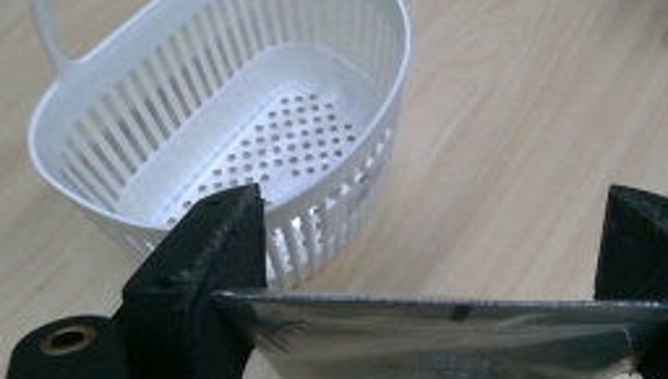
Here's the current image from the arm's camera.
Is the surface at column 460, row 283 farther from the camera than the surface at column 290, row 79? -> no
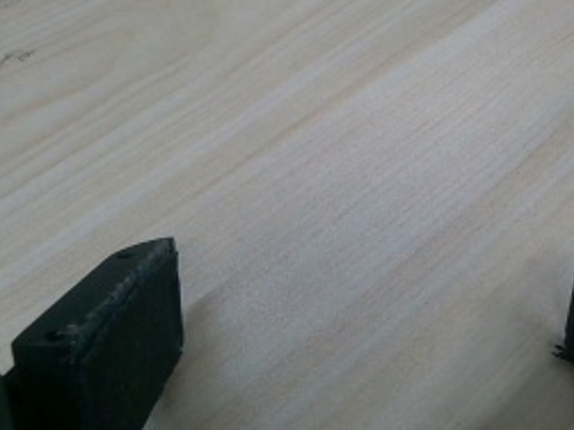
Is the surface at column 458, row 353 farther from the camera than the surface at column 28, row 37? -> no
